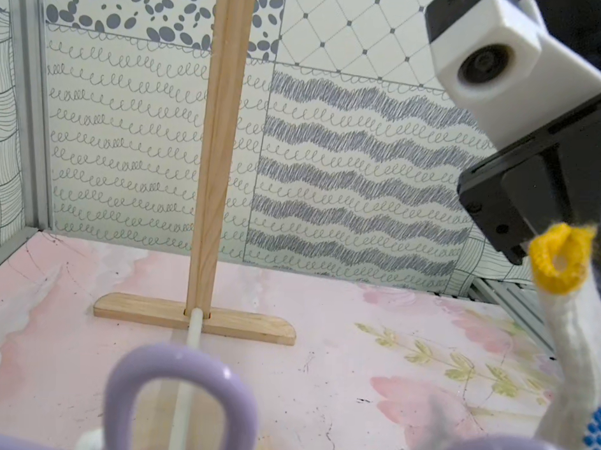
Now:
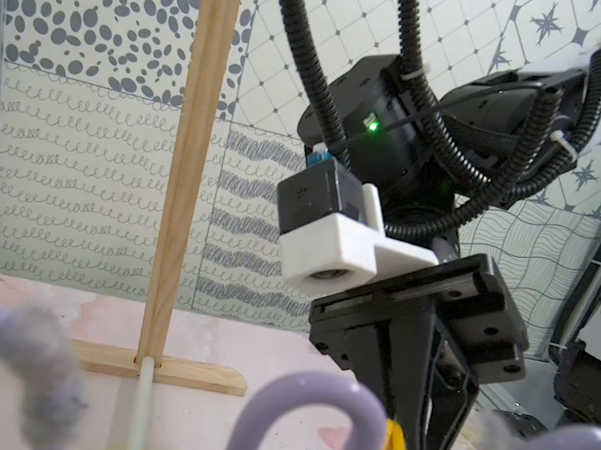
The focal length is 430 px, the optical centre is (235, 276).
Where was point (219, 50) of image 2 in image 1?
out of view
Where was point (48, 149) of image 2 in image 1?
[94, 110]
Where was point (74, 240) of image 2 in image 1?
[125, 199]
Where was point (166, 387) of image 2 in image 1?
[216, 338]
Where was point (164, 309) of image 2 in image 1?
[209, 260]
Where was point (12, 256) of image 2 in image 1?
[70, 217]
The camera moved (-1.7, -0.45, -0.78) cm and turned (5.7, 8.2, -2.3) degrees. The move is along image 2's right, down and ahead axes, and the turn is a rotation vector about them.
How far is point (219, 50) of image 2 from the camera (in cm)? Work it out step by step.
Match in image 1: out of view, so can't triangulate
Depth ~ 32.4 cm
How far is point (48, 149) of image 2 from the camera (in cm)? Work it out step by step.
Match in image 1: (94, 110)
Lens distortion: small, but non-square pixels can throw off triangulation
Depth ~ 62.0 cm
